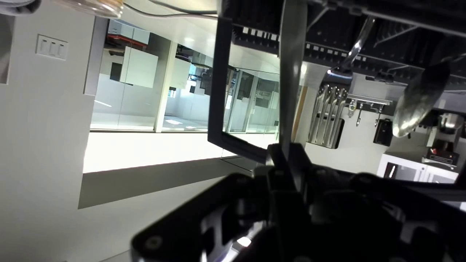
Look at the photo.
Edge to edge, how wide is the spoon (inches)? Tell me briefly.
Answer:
The estimated width of the spoon is 1.0 inches.
